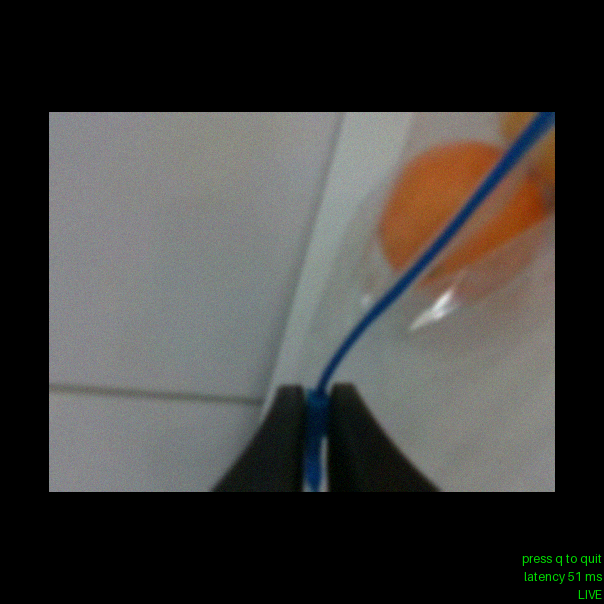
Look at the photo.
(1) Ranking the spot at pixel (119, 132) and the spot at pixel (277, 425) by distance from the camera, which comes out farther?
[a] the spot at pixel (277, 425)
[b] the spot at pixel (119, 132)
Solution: b
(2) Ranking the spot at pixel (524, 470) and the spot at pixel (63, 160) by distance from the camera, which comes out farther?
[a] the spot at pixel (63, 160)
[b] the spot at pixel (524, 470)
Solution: a
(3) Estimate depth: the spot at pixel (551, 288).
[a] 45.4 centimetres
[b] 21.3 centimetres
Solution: b
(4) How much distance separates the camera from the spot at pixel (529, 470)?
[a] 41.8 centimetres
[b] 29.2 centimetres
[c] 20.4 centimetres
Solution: c
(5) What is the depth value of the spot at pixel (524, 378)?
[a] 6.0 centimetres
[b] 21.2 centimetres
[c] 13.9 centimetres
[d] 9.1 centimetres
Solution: b
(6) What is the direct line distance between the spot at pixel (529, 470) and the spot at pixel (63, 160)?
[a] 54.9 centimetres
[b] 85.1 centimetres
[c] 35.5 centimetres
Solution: c
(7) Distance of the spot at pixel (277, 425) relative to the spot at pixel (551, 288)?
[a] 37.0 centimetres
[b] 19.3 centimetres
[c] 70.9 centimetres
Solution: b
